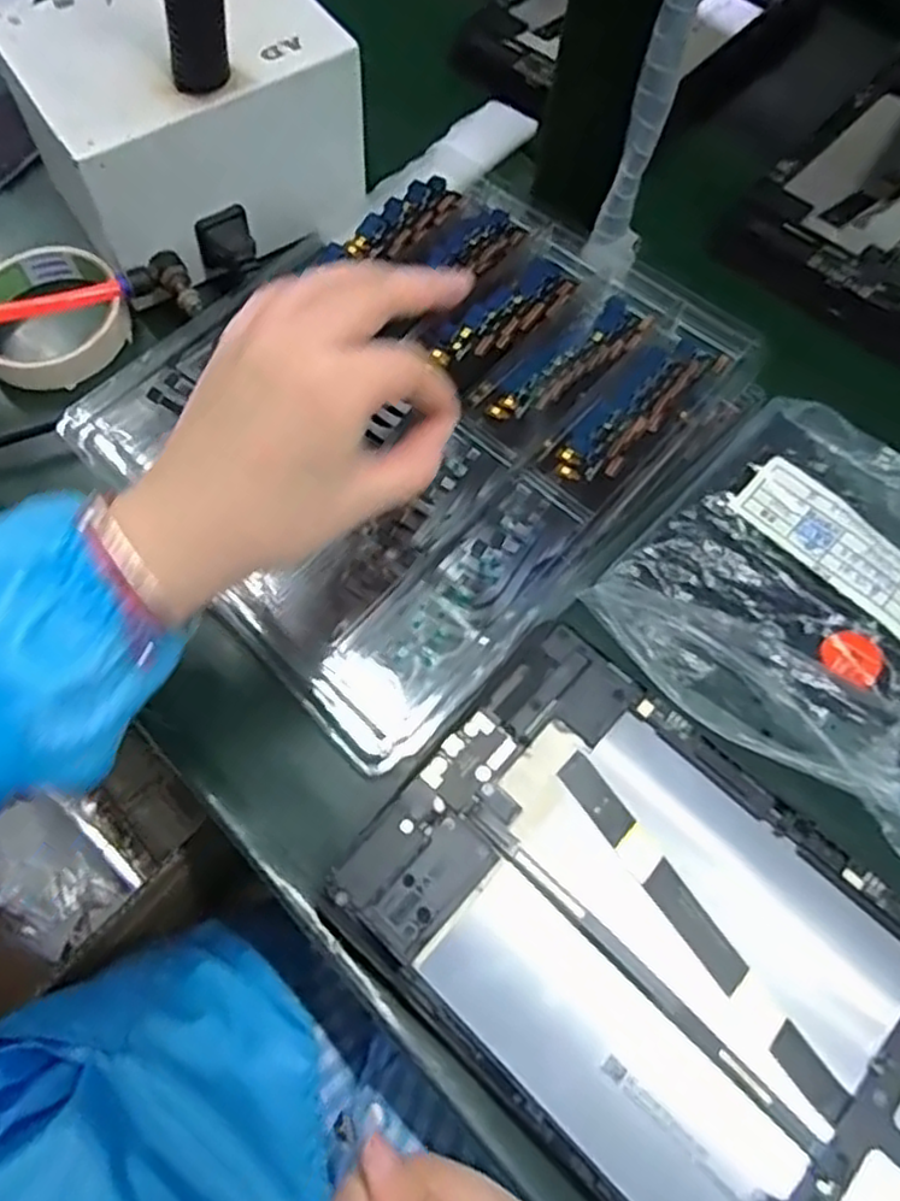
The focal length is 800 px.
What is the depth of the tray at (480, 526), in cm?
39.3
